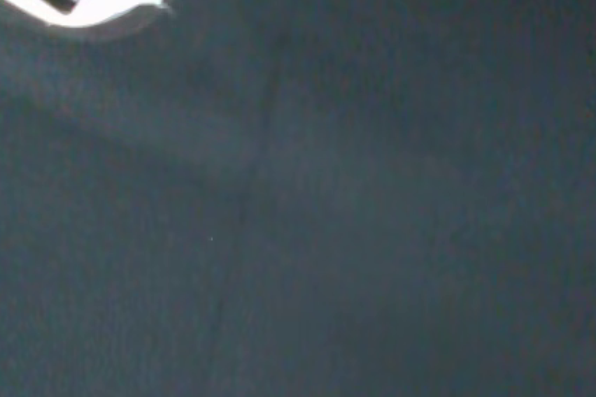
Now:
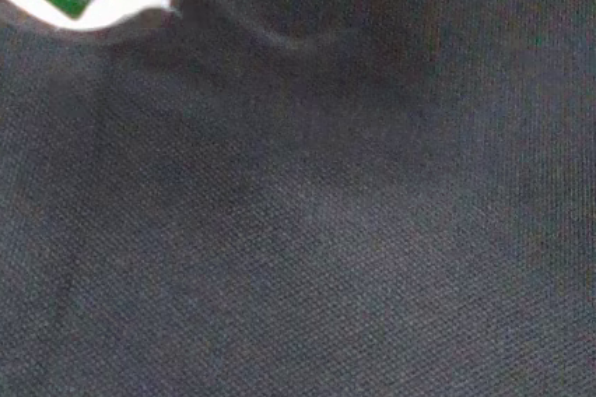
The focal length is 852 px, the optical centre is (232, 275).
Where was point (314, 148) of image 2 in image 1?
[338, 130]
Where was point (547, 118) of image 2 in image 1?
[416, 133]
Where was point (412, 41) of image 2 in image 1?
[376, 94]
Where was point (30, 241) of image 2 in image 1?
[243, 147]
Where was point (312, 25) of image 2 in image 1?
[343, 80]
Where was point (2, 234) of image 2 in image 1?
[235, 142]
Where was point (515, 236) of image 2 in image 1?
[398, 175]
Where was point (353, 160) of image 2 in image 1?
[350, 137]
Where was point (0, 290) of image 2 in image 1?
[234, 163]
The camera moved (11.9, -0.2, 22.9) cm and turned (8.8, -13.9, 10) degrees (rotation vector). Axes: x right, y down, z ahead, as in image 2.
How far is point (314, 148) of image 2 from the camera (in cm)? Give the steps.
Same point in image 1: (338, 130)
Lens distortion: small
Without the rotation = (338, 130) rotated by (-8.8, 13.9, -10) degrees = (537, 222)
Shift in x = 537 - 314 = 223 px
Pixels from centre = 537 - 232 = 305 px
Depth = (focal length * move right - pixels from centre * move ahead) / shift = (852 * 11.9 - 305 * 22.9) / 223 = (10138.8 - 6984.5) / 223 = 3154.3 / 223 = 14.1 cm
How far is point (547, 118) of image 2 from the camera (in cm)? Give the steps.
Same point in image 1: (416, 133)
Lens distortion: small
Without the rotation = (416, 133) rotated by (-8.8, 13.9, -10) degrees = (624, 208)
Shift in y = 208 - 118 = 90 px
Pixels from centre = 208 - 275 = -67 px
Depth = (focal length * move down - pixels from centre * move ahead) / shift = (852 * (-0.2) - (-67) * 22.9) / 90 = (-170.4 - (-1534.3)) / 90 = 1363.9 / 90 = 15.2 cm
